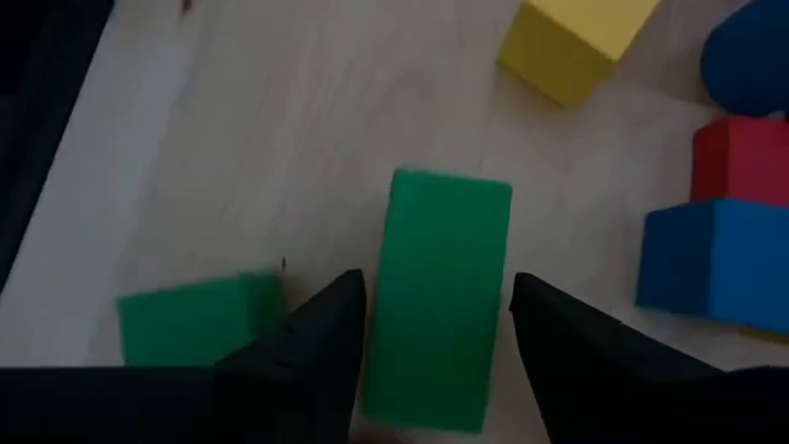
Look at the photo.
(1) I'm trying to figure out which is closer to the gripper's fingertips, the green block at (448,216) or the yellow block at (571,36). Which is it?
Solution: the green block
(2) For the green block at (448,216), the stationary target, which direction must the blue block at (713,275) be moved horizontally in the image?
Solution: left
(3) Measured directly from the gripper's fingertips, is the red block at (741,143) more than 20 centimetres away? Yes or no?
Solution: no
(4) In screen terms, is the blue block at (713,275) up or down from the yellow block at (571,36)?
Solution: down
